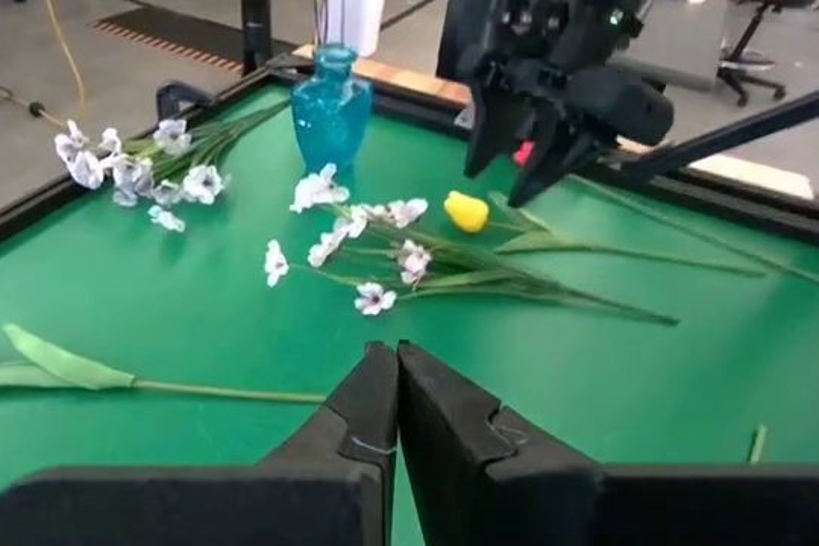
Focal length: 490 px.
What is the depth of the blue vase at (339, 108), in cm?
51.5
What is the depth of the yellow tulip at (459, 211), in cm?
46.8
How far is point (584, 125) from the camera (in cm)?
31.3
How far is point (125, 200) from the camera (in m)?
0.48
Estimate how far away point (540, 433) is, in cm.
6.6
